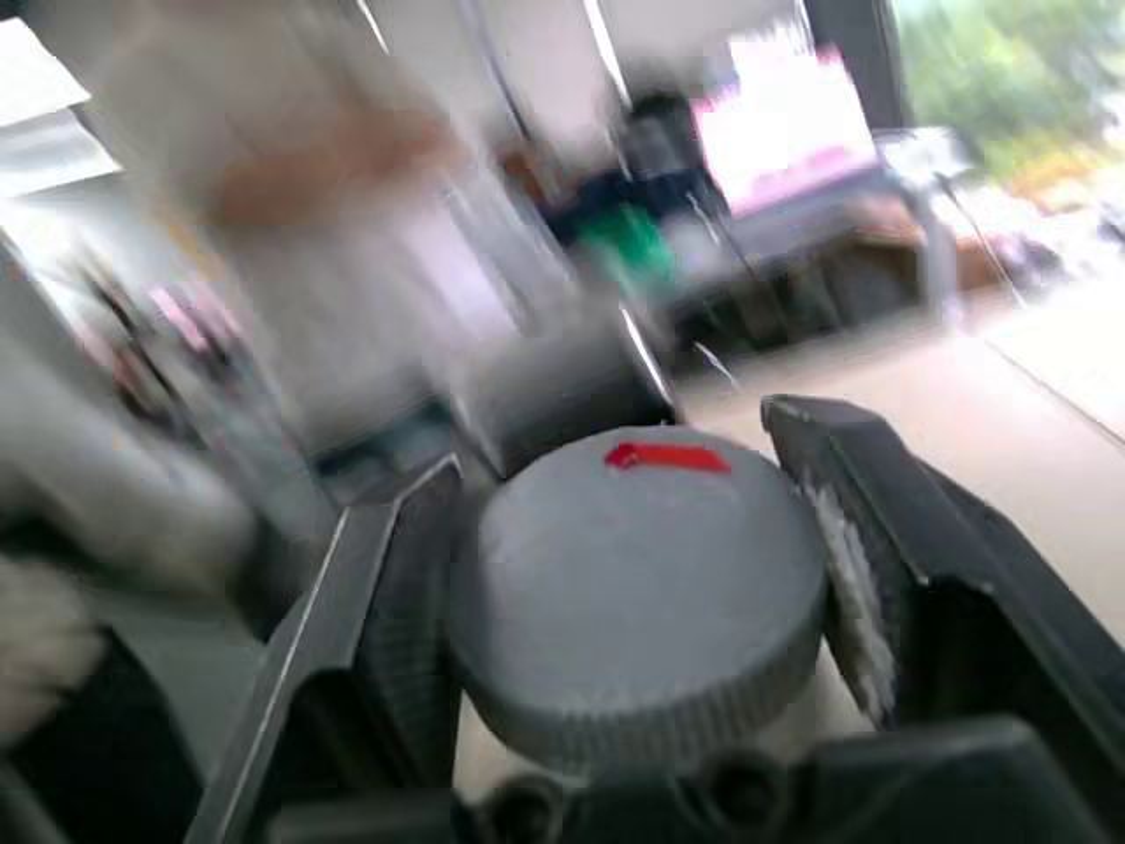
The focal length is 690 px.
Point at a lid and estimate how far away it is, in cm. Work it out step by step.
Pixel: (637, 591)
Edge pixels: (450, 599), (823, 599)
Span in pixels = 823 - 450 = 373 px
Physical span ≈ 4.2 cm
Depth = focal length · physical span / span in pixels = 690 · 4.2 / 373 = 7.8 cm
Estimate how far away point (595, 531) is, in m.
0.084
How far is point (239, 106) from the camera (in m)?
0.920
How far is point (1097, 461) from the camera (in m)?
0.382
